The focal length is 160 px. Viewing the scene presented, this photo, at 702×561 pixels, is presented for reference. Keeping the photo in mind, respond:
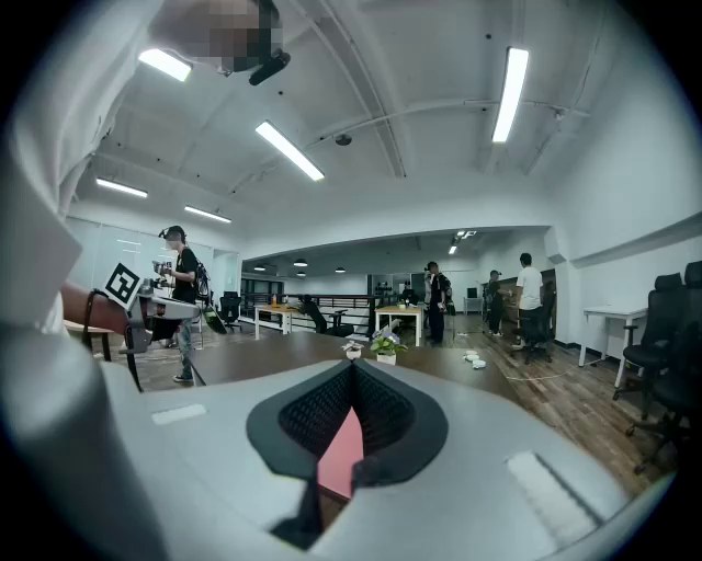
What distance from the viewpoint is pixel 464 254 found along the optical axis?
476.7 centimetres

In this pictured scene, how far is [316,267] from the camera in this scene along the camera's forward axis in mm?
5863

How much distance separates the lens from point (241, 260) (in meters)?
4.862

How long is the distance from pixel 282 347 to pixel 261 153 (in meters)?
3.490

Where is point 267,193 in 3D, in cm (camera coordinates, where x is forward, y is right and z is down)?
(356.9, -215.7, -210.5)

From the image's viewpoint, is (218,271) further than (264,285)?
No

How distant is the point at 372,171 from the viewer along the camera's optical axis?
2.891m

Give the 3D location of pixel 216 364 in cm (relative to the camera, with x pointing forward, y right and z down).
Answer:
(48.7, -53.4, 33.9)

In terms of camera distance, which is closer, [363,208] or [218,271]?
[363,208]

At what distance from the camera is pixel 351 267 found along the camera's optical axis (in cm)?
575.5

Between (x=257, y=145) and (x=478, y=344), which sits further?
(x=478, y=344)

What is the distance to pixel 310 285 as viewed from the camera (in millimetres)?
5680

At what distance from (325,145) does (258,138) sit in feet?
3.977

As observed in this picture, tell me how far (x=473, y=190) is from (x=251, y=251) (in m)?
5.922

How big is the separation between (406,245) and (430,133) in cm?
353.4

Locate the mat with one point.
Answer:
(342, 451)

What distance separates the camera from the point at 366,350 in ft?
2.603

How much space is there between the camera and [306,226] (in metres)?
3.804
